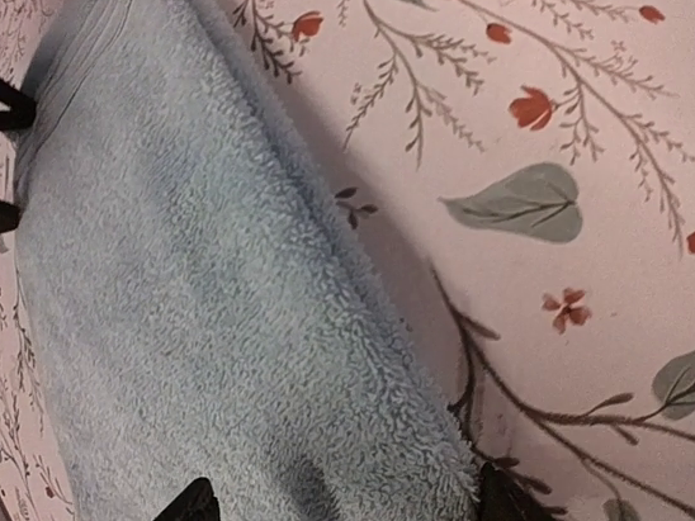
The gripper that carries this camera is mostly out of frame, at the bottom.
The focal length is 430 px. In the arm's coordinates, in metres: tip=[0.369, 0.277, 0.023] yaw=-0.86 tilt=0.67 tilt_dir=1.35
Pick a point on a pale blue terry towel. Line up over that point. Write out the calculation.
Pale blue terry towel: at (221, 342)
Where the gripper would land: (362, 485)
Offset right in the image ≈ -0.045 m
Offset up in the image ≈ 0.036 m
Image right, in the arm's axes = (cos(yaw), sin(yaw)) = (cos(-0.86), sin(-0.86)) = (0.652, -0.758)
Image up, in the arm's axes = (-sin(yaw), cos(yaw)) = (0.758, 0.652)
Move = offset right · image right + offset up · image up = -0.045 · (0.652, -0.758) + 0.036 · (0.758, 0.652) = (-0.002, 0.058) m
Target = tip + move = (0.369, 0.277) + (-0.002, 0.058) = (0.367, 0.335) m
Distance to move = √((-0.002)² + 0.058²) = 0.058 m
Lined up already (within 0.02 m)? 0.058 ≥ 0.02, so no
